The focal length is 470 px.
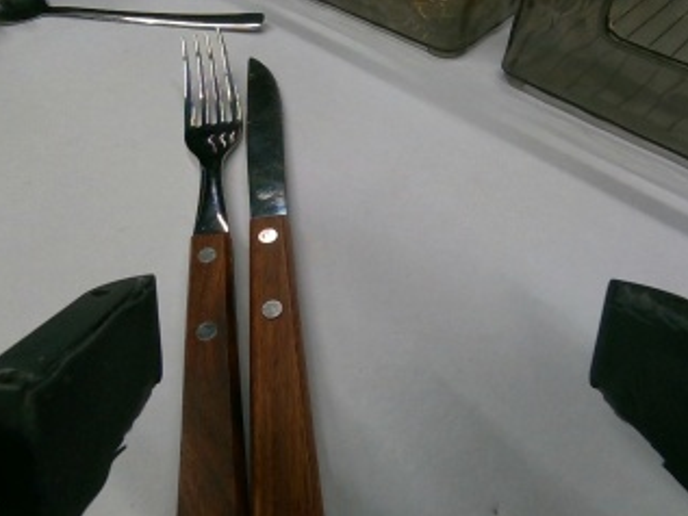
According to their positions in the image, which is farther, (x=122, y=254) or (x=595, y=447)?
(x=122, y=254)

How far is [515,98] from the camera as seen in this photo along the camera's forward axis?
0.198m

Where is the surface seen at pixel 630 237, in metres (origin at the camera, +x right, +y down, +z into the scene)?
(0.092, -0.007, 0.155)

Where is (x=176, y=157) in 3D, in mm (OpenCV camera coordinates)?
(-67, -40, 186)

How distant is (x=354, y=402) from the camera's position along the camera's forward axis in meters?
0.126

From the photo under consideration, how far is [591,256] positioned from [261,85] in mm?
148

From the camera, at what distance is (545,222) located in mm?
159

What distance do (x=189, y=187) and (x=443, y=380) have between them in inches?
4.48

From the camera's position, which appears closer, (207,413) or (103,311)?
(103,311)

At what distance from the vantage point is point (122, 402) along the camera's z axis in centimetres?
7.2

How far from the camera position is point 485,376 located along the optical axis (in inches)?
5.07

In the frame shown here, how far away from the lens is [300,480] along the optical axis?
0.105 meters

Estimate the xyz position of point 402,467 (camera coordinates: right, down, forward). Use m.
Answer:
(0.014, 0.051, 0.116)

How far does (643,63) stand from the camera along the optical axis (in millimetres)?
161

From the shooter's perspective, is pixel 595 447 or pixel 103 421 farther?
pixel 595 447

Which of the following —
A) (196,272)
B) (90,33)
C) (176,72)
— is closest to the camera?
(196,272)

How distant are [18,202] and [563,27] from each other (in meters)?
0.213

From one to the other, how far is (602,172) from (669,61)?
39 millimetres

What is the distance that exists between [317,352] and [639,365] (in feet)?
0.261

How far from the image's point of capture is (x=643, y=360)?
79mm

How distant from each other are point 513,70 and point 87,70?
0.199 m

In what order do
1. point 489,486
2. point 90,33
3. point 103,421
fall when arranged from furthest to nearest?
point 90,33
point 489,486
point 103,421

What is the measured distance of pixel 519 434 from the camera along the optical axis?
119 millimetres
